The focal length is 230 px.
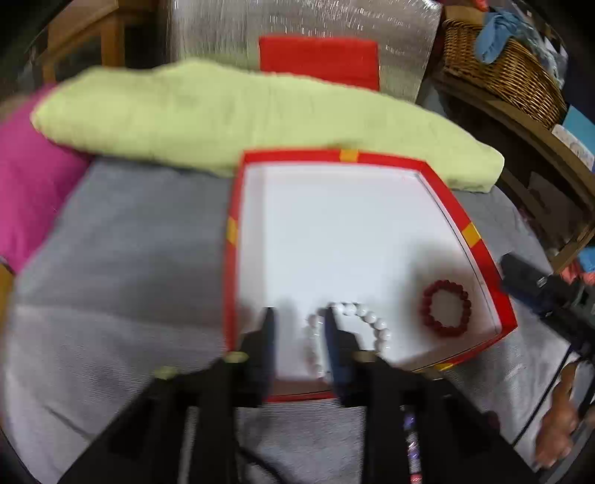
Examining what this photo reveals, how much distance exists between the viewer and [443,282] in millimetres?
188

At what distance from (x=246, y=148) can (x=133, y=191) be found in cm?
16.5

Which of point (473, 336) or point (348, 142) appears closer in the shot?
point (473, 336)

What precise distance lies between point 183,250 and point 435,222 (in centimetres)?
28.8

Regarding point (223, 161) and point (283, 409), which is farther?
point (223, 161)

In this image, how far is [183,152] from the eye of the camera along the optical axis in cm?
24.1

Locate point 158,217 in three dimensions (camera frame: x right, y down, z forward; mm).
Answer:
(-156, -42, 221)

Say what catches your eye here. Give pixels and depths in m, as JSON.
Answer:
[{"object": "green cushion", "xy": [223, 111], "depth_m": 0.242}, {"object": "grey cloth", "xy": [119, 260], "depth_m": 0.180}]

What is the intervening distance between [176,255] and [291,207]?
126 millimetres

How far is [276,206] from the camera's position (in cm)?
23.7

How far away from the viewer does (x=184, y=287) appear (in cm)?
17.6

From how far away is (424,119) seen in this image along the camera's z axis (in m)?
0.323

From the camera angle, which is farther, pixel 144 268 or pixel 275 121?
pixel 275 121

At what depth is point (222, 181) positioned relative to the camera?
0.885ft

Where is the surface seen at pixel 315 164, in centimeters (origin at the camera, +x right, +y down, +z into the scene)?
(2.4, -11.9, 28.3)

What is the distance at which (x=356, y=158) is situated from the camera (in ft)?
0.926

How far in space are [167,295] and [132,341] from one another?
5.2 cm

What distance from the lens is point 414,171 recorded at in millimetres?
300
